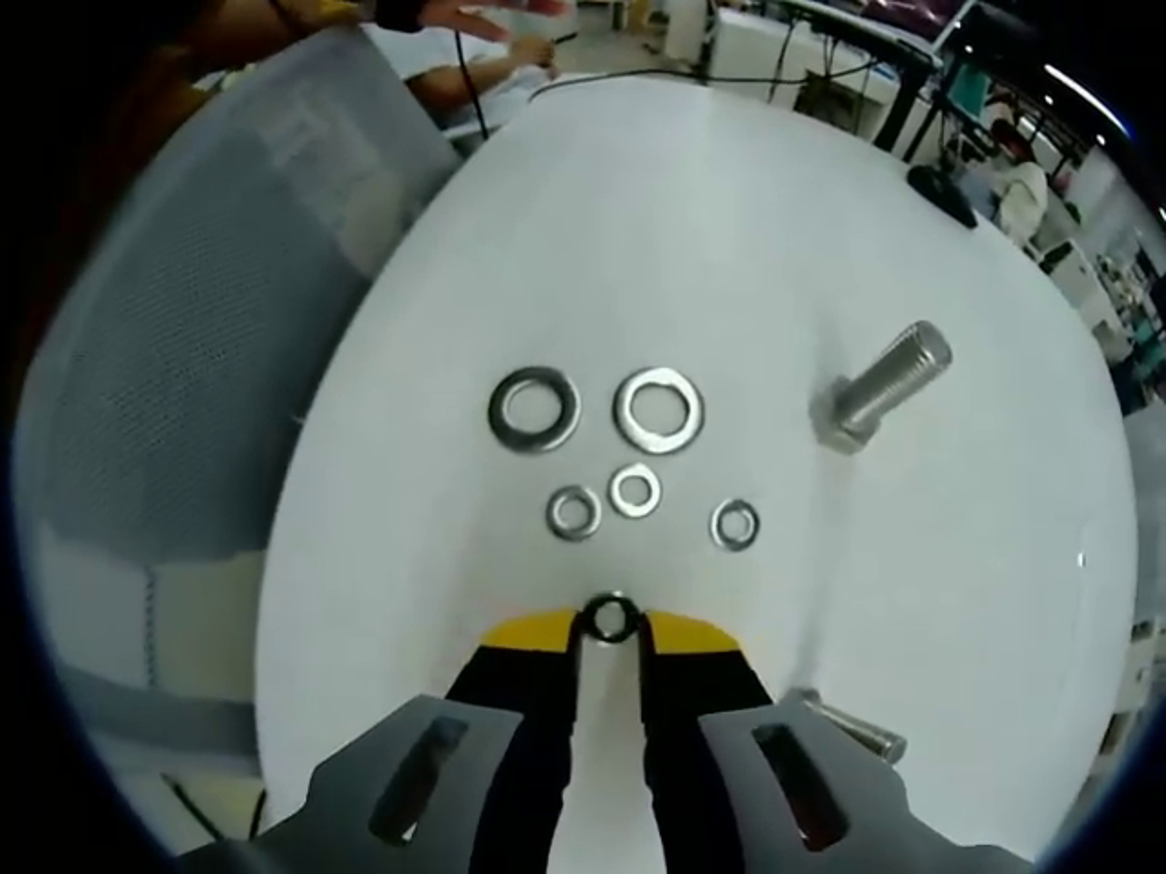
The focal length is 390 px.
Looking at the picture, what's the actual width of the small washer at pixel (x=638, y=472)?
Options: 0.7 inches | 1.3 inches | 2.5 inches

0.7 inches

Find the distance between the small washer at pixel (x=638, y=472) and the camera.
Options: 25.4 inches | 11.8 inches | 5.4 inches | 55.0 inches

5.4 inches

